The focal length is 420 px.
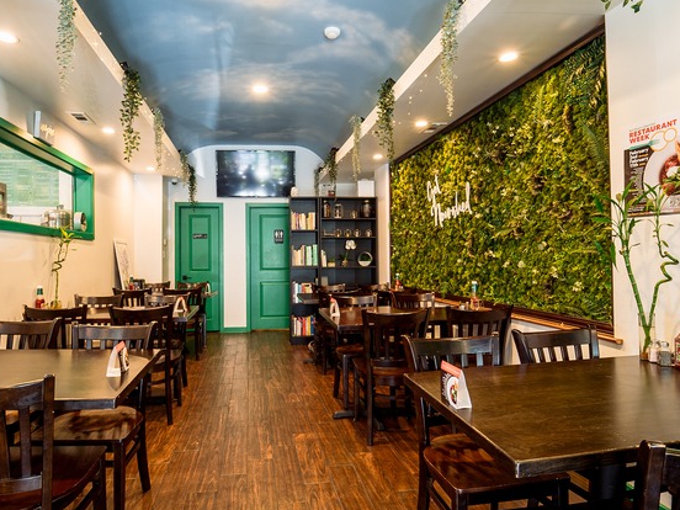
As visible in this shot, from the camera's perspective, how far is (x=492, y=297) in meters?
4.10

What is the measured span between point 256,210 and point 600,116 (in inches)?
223

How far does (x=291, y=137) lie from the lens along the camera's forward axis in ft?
23.0

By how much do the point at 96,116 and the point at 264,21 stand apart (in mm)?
1946

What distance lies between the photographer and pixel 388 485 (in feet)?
8.23

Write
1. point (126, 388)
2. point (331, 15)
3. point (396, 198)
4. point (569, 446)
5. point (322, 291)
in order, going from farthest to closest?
point (396, 198), point (322, 291), point (331, 15), point (126, 388), point (569, 446)

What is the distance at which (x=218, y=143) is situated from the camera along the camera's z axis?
23.9 feet

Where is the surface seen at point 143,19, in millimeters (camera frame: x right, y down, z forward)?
(-1635, -1955, 3313)

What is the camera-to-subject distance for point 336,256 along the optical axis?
7.13 metres

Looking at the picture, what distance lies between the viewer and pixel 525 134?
141 inches

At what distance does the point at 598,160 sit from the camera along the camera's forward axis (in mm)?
2884

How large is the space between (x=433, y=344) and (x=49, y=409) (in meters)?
1.62

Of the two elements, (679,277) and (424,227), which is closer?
(679,277)

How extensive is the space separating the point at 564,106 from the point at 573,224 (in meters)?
0.85

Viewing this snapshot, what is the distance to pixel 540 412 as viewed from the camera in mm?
1490

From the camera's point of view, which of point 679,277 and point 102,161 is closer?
point 679,277

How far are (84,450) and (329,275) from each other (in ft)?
18.2

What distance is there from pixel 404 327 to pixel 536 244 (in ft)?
4.26

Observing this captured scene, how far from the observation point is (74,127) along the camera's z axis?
14.1 feet

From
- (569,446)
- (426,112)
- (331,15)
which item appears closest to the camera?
(569,446)

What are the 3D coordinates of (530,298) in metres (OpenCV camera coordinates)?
(1.54, 0.36, 3.60)

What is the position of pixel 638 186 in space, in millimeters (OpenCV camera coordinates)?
(1672, -387, 2555)

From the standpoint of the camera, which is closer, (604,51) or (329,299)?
(604,51)
